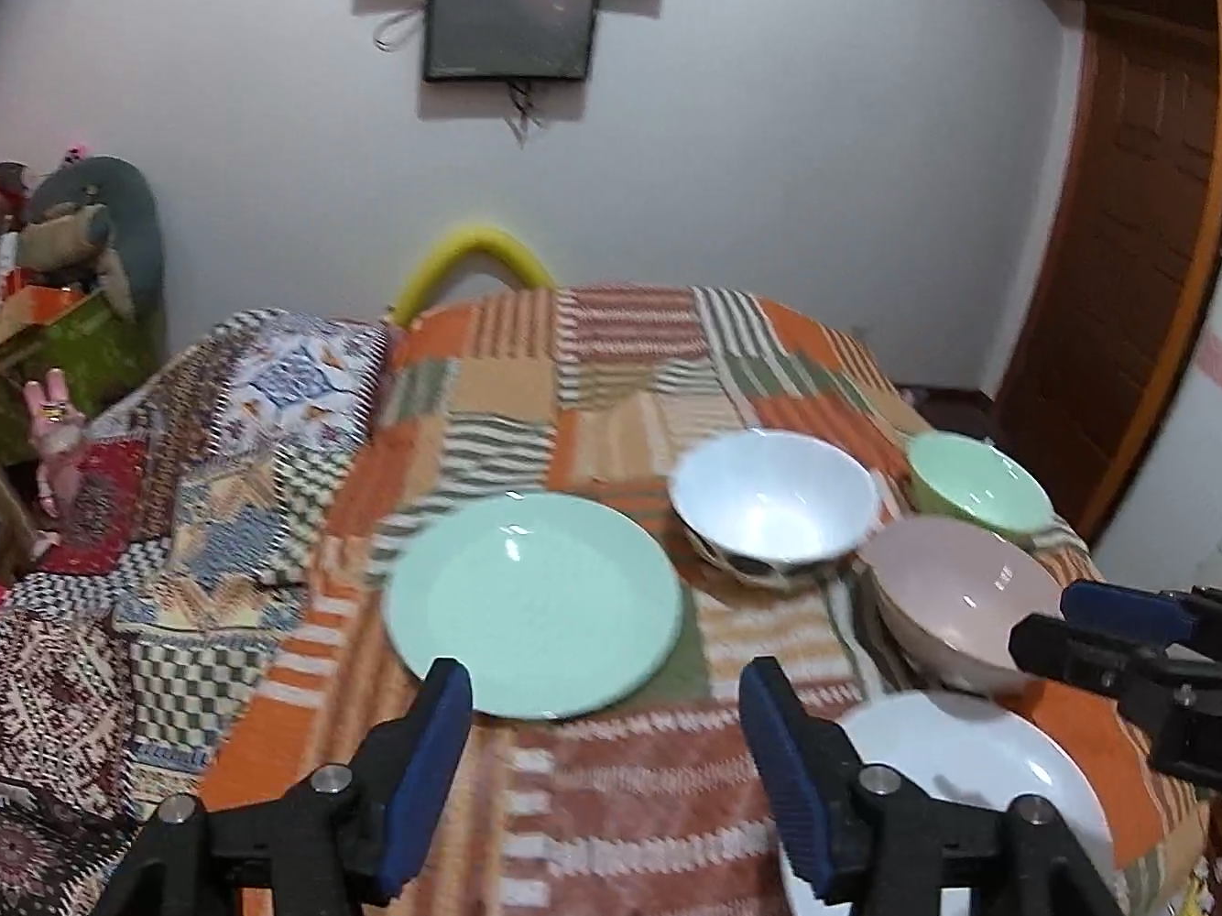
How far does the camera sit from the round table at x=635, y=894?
21.9 cm
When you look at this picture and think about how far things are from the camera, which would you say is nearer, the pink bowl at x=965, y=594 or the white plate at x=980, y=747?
the white plate
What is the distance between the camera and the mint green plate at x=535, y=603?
35.6 cm
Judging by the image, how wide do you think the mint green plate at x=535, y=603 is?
18.7 cm
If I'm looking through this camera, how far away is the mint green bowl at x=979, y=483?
43.8 cm
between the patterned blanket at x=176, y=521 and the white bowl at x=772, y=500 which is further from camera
the patterned blanket
